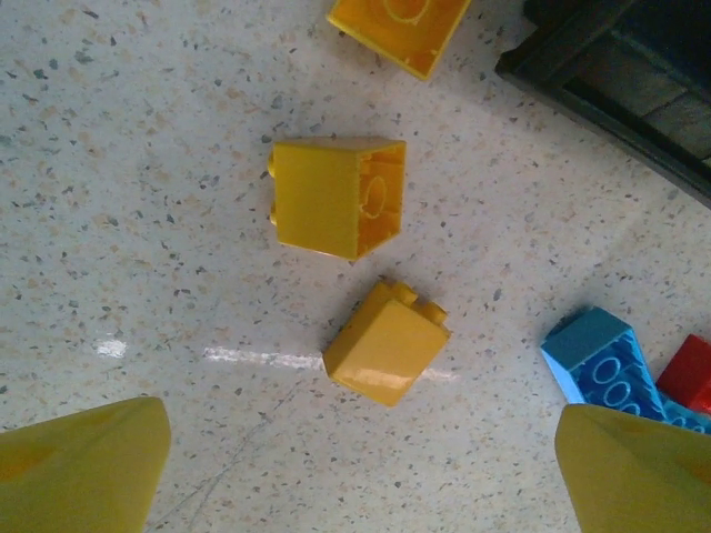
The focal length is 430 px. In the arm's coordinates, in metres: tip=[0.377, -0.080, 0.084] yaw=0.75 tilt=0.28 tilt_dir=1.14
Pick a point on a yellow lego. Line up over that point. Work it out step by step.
Yellow lego: pixel (396, 333)
Going straight down, the gripper lands at: (311, 289)
Gap right in the picture ≈ 0.028 m
Gap up in the picture ≈ -0.014 m
Picture right, in the arm's axes = (cos(yaw), sin(yaw)) = (cos(0.75), sin(0.75)) = (0.732, 0.682)
Picture up, in the arm's axes = (-sin(yaw), cos(yaw)) = (-0.682, 0.732)
Move = gap right × picture right + gap up × picture up = 0.028 × (0.732, 0.682) + (-0.014) × (-0.682, 0.732) = (0.030, 0.009) m
Target = tip + move = (0.377, -0.080) + (0.030, 0.009) = (0.407, -0.071) m
Length of the move = √(0.030² + 0.009²) = 0.031 m
Lined up already (within 0.02 m)? 0.031 ≥ 0.02, so no
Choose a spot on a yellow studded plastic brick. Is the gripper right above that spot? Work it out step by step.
Yellow studded plastic brick: pixel (411, 32)
Going straight down, the gripper lands at: (311, 289)
Gap right in the picture ≈ 0.028 m
Gap up in the picture ≈ 0.082 m
Picture right, in the arm's axes = (cos(yaw), sin(yaw)) = (cos(0.75), sin(0.75)) = (0.732, 0.682)
Picture up, in the arm's axes = (-sin(yaw), cos(yaw)) = (-0.682, 0.732)
Move = gap right × picture right + gap up × picture up = 0.028 × (0.732, 0.682) + 0.082 × (-0.682, 0.732) = (-0.035, 0.079) m
Target = tip + move = (0.377, -0.080) + (-0.035, 0.079) = (0.342, -0.001) m
Length of the move = √((-0.035)² + 0.079²) = 0.086 m
Lined up (within 0.02 m)? 0.086 ≥ 0.02, so no
